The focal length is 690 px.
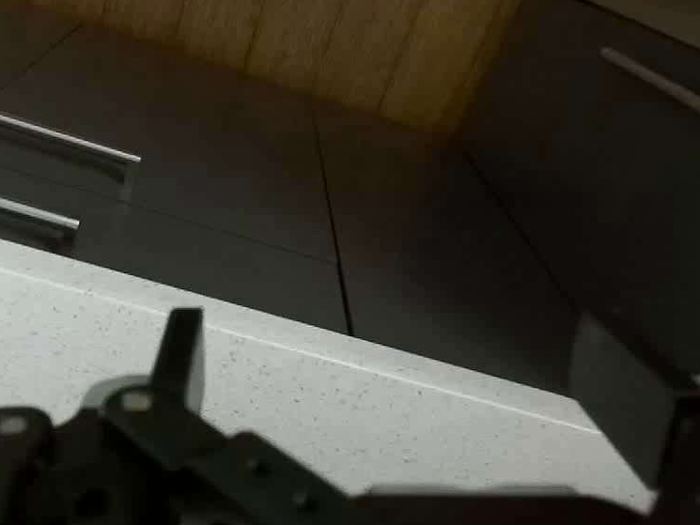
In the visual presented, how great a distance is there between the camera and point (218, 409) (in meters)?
0.514

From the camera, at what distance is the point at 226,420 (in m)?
0.519

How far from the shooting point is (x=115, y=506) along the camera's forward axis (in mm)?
111

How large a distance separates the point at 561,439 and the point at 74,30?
3.015 feet

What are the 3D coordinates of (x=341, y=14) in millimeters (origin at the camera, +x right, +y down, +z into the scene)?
(-18, -440, 1231)

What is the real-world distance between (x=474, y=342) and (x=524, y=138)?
0.483m

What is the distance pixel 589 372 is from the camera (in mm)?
162

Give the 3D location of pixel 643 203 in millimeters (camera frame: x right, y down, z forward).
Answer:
(274, -56, 697)

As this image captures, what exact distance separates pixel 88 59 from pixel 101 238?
0.527m

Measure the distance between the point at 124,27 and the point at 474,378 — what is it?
0.974 meters

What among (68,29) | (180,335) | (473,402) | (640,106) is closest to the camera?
(180,335)

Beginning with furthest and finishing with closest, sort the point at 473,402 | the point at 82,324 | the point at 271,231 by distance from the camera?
the point at 271,231
the point at 473,402
the point at 82,324

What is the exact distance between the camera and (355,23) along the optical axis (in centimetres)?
123.9

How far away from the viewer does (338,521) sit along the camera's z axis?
0.083 metres

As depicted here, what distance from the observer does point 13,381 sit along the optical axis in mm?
490

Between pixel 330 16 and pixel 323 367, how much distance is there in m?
0.894

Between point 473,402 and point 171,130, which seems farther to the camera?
point 171,130

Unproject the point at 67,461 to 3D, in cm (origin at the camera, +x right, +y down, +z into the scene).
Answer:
(-4.5, 3.2, 10.4)

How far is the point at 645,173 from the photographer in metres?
0.714

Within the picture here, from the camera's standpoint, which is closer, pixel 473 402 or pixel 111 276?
pixel 111 276

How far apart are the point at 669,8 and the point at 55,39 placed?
0.788 metres

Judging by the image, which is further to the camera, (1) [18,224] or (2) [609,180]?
(2) [609,180]

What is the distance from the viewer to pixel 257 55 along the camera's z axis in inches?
49.20
